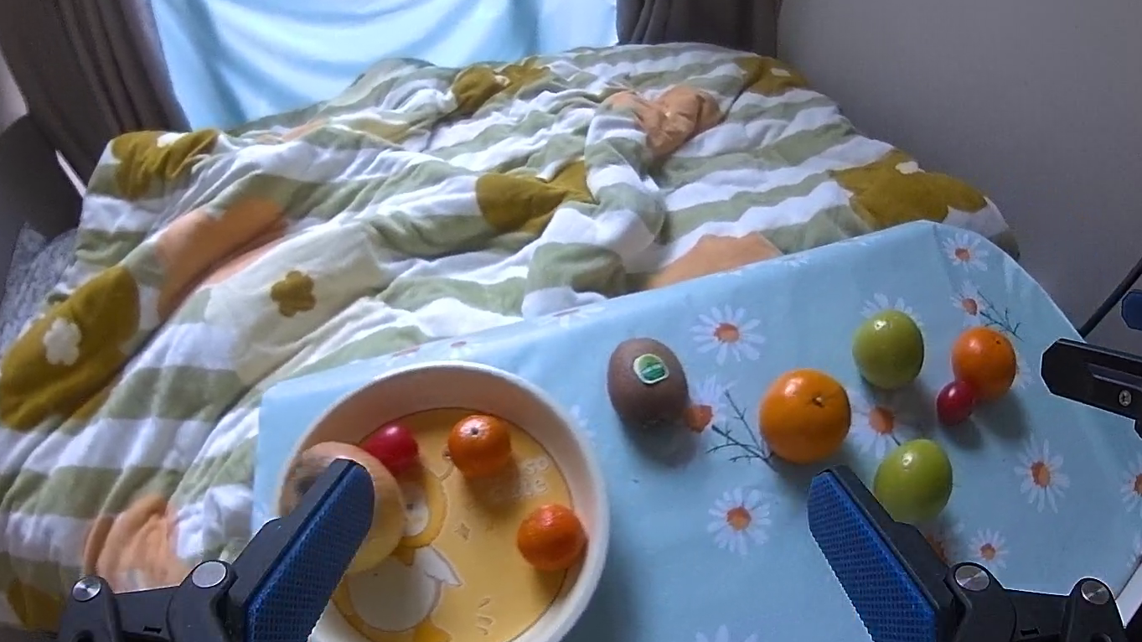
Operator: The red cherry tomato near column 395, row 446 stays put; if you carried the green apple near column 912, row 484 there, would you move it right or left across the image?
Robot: Left.
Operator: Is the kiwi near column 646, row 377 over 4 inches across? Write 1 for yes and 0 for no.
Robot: 0
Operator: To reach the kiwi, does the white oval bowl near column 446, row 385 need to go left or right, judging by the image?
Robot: Right.
